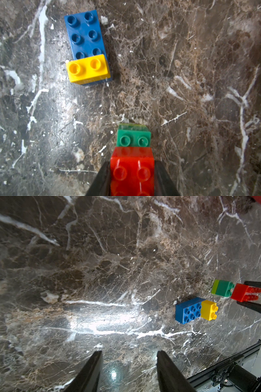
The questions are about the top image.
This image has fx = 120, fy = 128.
the red brick at (x=132, y=179) depth from viewpoint - 3 inches.
